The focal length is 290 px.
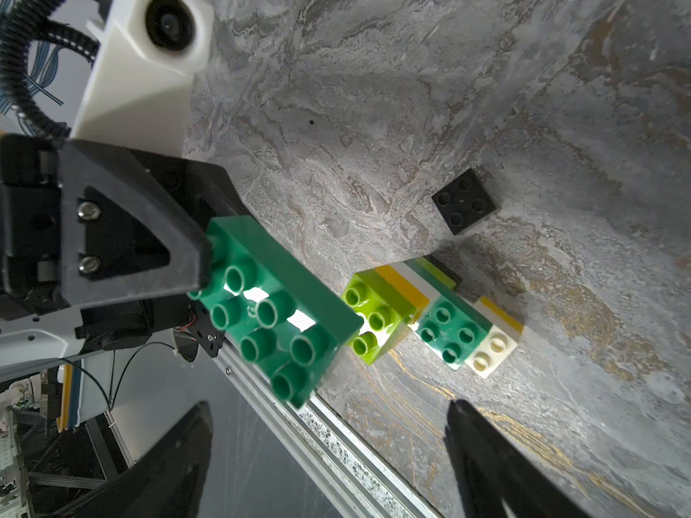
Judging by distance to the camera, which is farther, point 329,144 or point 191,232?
point 329,144

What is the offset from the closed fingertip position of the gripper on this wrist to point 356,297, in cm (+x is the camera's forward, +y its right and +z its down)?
(6.2, 0.9, -3.0)

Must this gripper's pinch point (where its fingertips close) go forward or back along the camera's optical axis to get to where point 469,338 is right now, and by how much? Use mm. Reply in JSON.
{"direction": "forward", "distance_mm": 79}

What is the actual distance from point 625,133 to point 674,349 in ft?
0.379

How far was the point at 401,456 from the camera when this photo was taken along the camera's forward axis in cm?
27.0

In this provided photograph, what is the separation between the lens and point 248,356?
95 millimetres

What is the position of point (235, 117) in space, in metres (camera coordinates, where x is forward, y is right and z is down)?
(0.367, -0.144, -0.172)

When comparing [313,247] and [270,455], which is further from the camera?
[270,455]

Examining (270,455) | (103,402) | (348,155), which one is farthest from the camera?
(103,402)

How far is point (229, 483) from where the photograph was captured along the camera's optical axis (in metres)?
0.427

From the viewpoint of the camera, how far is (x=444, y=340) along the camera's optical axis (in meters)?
0.184

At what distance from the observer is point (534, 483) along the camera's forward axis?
6.5 cm

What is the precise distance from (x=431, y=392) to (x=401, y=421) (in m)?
0.042

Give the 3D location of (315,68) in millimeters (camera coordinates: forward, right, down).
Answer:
(292, -32, -183)

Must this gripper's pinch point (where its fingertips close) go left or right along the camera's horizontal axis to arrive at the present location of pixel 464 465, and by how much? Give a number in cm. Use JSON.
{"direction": "right", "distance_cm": 3.9}

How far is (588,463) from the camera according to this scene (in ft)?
0.635

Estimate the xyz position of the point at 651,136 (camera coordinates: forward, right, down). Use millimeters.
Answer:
(166, 169, -63)

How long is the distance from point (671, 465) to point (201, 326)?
0.476 metres

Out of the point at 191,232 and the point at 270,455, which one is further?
the point at 270,455

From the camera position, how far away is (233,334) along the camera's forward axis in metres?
0.103

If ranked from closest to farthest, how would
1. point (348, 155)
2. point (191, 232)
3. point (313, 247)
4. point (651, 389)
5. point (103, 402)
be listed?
point (191, 232) < point (651, 389) < point (348, 155) < point (313, 247) < point (103, 402)

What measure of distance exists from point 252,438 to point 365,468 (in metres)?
0.178

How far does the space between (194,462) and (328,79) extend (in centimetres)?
30.0

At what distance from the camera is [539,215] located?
198mm

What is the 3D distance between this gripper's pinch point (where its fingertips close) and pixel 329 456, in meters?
0.272

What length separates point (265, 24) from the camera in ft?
1.074
